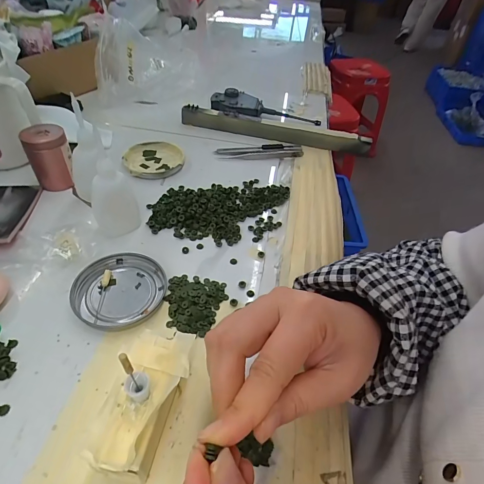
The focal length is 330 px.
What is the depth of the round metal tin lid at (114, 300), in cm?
29.2
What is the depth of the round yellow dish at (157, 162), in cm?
44.4
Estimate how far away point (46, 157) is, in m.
0.36
